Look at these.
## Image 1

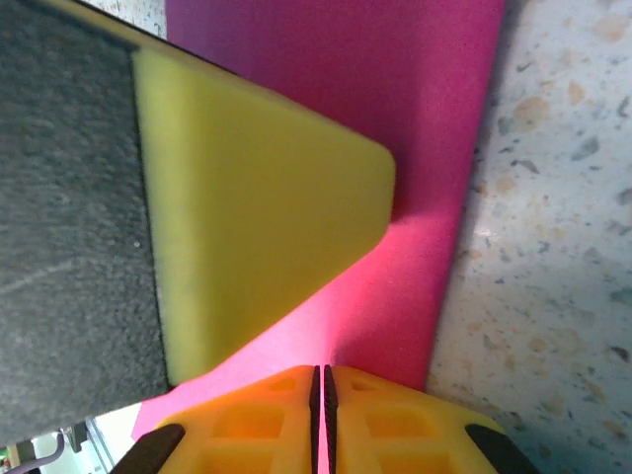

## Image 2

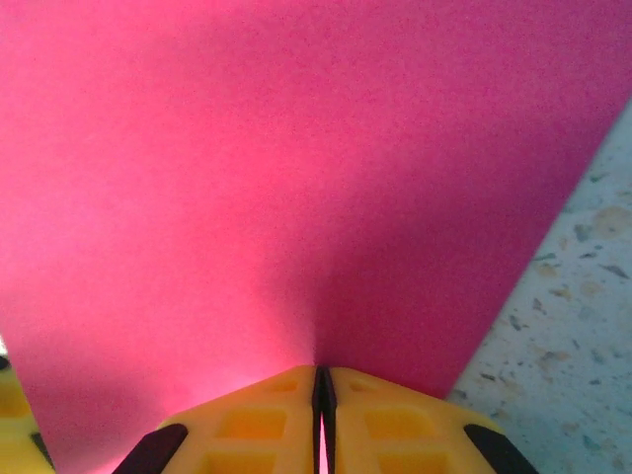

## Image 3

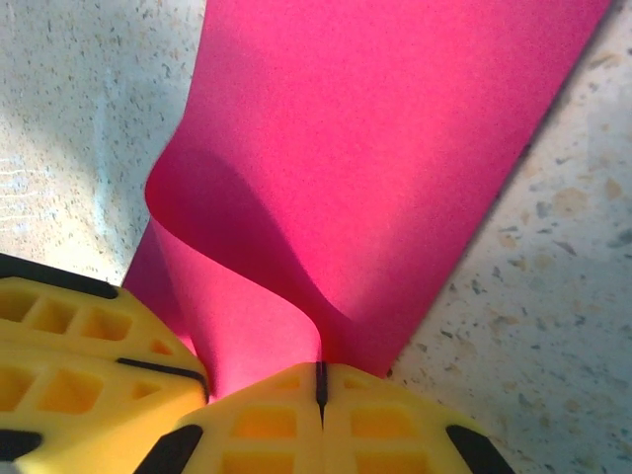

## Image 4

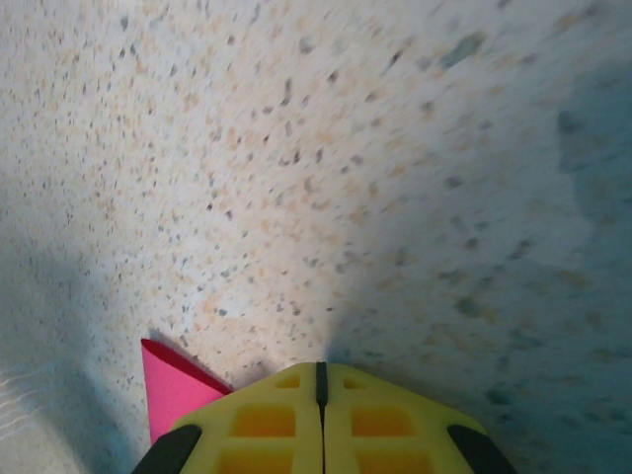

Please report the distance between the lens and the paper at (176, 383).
approx. 13.7cm

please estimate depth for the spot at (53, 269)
approx. 20.4cm

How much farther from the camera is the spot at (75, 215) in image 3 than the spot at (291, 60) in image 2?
14.5cm

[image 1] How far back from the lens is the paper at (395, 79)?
approx. 6.7cm

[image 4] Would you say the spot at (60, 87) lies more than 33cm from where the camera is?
no

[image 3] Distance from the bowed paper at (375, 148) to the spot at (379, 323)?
approx. 3.8cm

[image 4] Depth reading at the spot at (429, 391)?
approx. 7.9cm

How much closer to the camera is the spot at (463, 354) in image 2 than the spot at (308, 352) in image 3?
2.6cm

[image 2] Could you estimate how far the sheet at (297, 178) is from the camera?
approx. 7.2cm

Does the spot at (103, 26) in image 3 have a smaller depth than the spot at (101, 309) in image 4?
yes

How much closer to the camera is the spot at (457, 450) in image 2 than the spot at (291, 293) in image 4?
4.3cm

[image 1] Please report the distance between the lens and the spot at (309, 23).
approx. 7.9cm

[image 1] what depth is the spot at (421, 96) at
approx. 6.4cm

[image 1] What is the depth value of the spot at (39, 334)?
approx. 3.8cm

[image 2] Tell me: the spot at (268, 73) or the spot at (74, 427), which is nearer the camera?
the spot at (268, 73)

